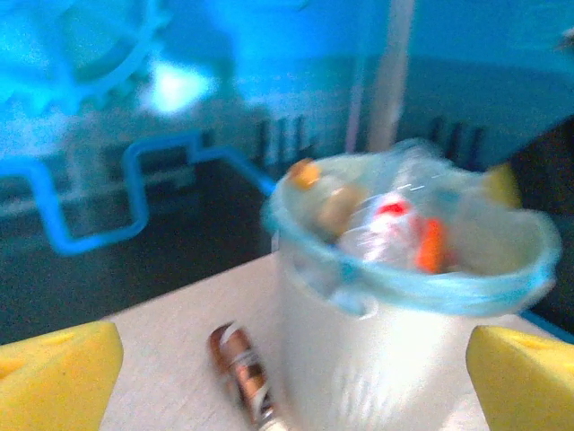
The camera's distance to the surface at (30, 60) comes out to 16in.
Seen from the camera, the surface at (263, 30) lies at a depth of 22in.
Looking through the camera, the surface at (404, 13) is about 27in away.
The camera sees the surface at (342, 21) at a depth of 25in.
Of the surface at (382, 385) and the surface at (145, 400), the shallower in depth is the surface at (382, 385).
